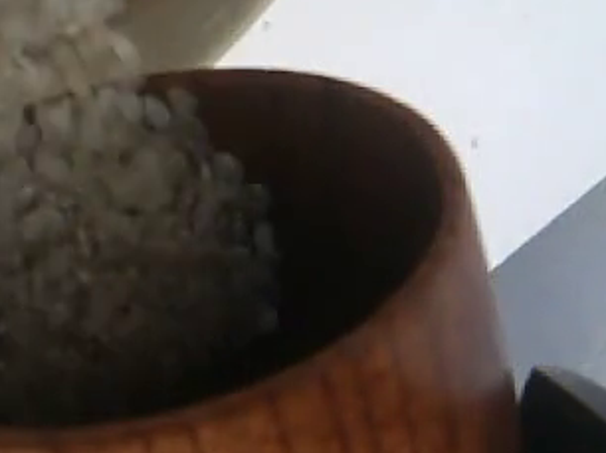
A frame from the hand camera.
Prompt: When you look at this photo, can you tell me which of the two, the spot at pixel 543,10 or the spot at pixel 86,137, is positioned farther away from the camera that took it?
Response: I think the spot at pixel 543,10.

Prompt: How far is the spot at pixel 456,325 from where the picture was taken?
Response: Roughly 8.8 cm from the viewpoint.

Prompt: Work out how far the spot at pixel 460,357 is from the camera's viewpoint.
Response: It's 8.9 cm away.

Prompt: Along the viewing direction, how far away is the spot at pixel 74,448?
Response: 7.0 cm from the camera.

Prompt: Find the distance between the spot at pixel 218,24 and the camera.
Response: 15.3 cm or so.

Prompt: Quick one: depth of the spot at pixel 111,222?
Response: 11.2 cm.

